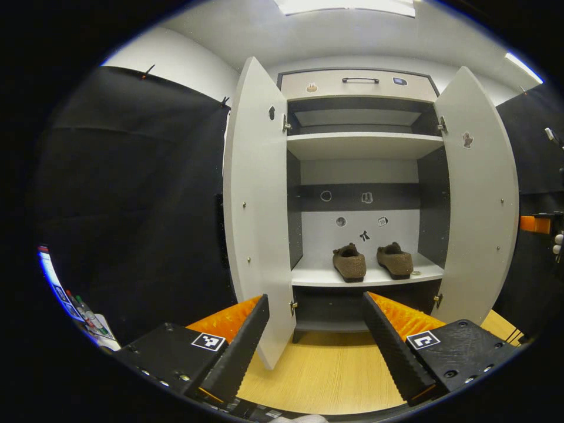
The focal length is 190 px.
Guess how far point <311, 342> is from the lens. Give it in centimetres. 52.8
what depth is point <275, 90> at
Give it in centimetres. 39.8
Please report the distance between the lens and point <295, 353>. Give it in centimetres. 47.6
